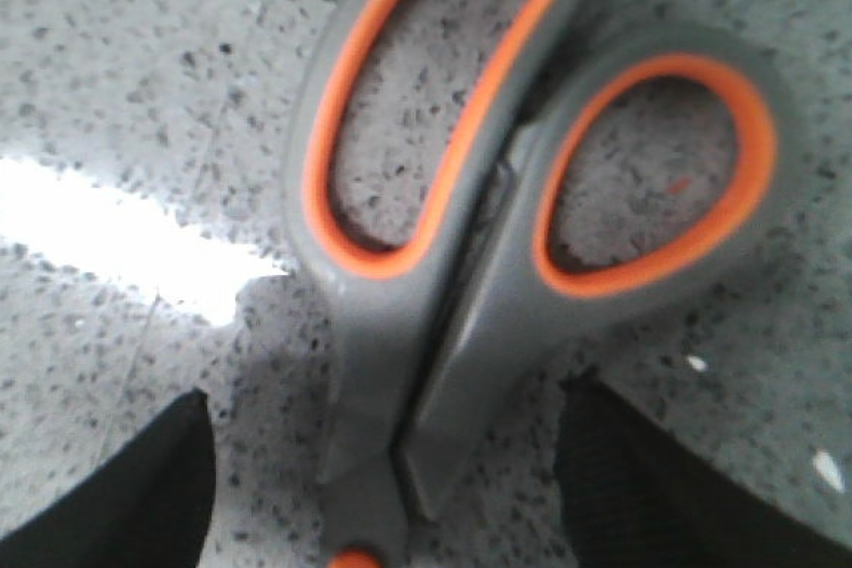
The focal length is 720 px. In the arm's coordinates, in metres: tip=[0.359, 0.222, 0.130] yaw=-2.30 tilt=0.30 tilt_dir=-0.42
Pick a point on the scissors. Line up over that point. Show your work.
Scissors: at (429, 274)
Going straight down, the gripper lands at: (397, 426)
Offset right in the image ≈ 0.006 m
Offset up in the image ≈ 0.027 m
Image right, in the arm's axes = (cos(yaw), sin(yaw)) = (cos(-2.30), sin(-2.30)) = (-0.666, -0.746)
Image up, in the arm's axes = (-sin(yaw), cos(yaw)) = (0.746, -0.666)
Move = offset right × image right + offset up × image up = 0.006 × (-0.666, -0.746) + 0.027 × (0.746, -0.666) = (0.016, -0.022) m
New position = tip + move = (0.359, 0.222) + (0.016, -0.022) = (0.375, 0.200) m
Distance to move = √(0.016² + (-0.022)²) = 0.027 m
Lined up already (within 0.02 m)? 0.027 ≥ 0.02, so no
